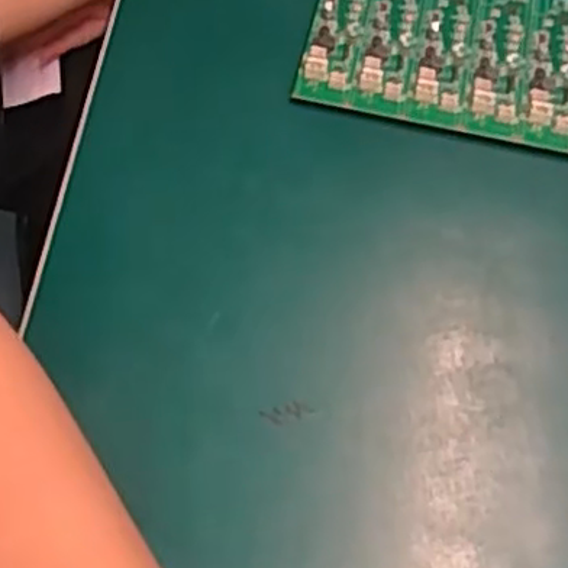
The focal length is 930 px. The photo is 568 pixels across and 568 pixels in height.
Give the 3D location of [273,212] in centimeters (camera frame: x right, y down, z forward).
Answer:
(-0.4, -2.6, 34.0)

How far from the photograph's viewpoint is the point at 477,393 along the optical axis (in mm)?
309

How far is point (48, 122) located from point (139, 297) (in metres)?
0.29

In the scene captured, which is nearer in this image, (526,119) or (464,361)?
(464,361)

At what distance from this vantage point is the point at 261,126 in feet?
1.17

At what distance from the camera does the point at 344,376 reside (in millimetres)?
310

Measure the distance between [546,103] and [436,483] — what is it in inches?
6.09

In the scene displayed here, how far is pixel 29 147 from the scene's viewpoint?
0.59 m

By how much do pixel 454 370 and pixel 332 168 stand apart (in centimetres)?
8.8

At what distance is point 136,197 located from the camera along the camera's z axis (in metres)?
0.34

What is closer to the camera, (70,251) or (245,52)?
(70,251)

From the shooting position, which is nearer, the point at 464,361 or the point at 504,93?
the point at 464,361

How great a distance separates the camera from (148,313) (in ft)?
1.05

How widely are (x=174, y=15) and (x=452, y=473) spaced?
8.51 inches

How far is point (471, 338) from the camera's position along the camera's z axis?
0.32 m

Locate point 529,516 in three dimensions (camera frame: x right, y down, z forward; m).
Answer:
(0.075, 0.071, 0.294)

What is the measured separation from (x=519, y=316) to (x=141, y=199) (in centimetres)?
14.1

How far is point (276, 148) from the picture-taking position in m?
0.35

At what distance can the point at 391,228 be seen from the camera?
335 millimetres

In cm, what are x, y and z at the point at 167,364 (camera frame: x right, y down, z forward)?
(-3.9, 2.7, 31.4)

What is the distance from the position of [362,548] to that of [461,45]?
20.0 cm
